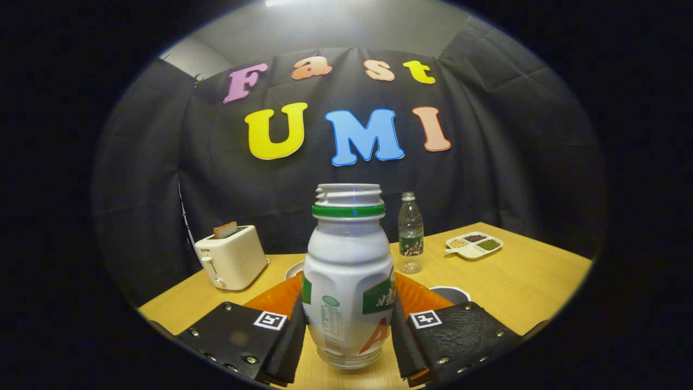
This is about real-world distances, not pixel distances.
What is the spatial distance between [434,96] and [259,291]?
1.244 m

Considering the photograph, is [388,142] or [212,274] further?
[388,142]

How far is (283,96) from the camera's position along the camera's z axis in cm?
67.7

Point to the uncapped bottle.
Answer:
[348, 271]

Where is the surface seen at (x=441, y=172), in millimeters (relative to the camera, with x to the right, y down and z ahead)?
(451, -166, 787)

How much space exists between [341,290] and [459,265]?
1.297 ft

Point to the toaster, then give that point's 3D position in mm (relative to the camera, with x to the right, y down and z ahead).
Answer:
(231, 262), at (-273, 162, 321)

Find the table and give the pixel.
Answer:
(519,281)

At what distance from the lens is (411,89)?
0.749m

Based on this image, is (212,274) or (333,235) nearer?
(333,235)

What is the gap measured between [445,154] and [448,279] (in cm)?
72.7

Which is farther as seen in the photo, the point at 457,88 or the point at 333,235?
the point at 457,88

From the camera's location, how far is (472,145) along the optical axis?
0.750m

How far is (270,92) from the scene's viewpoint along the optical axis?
0.666 meters

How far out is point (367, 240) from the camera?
3.38 inches

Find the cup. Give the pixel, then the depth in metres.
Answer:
(450,294), 0.171 metres

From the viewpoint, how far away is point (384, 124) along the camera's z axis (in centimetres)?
74.2

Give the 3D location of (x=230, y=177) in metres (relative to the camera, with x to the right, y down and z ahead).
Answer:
(-0.541, -0.123, 0.665)

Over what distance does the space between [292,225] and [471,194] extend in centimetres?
91.9

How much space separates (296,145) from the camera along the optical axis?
2.306ft

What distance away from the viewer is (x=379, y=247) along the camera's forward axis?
0.088m
